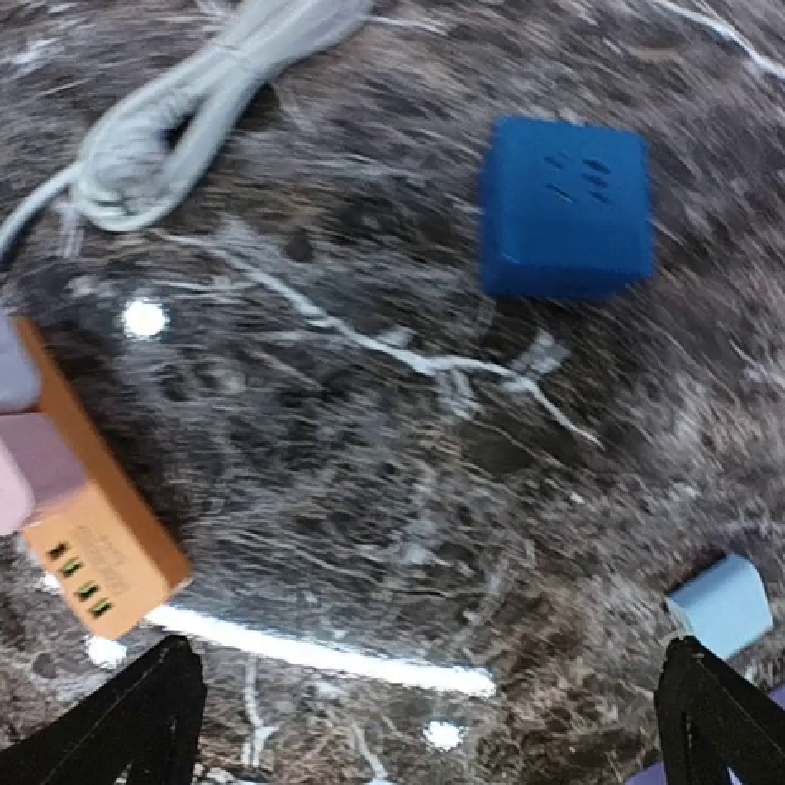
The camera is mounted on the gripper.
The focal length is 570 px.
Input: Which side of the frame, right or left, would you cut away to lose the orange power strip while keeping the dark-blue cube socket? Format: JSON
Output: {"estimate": "left"}
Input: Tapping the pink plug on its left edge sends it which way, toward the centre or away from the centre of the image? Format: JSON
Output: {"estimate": "toward the centre"}
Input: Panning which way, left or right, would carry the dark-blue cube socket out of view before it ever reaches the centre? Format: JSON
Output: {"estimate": "left"}
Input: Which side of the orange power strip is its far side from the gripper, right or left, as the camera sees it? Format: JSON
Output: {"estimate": "left"}
